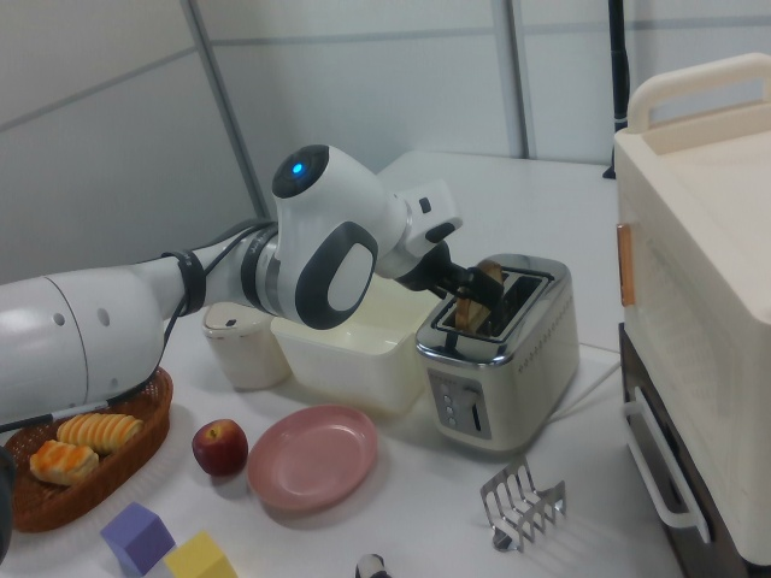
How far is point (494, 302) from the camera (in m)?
0.880
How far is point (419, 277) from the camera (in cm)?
84.3
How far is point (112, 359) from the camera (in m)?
0.557
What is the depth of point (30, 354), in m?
0.525
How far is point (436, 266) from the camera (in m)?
0.847
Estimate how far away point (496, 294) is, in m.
0.884
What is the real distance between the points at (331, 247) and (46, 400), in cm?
28.9
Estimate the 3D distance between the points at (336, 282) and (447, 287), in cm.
21.7
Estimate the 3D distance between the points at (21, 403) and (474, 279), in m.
0.498
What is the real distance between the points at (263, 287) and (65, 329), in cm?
23.2
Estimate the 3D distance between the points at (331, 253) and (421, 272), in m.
0.159
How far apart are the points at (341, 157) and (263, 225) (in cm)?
13.0
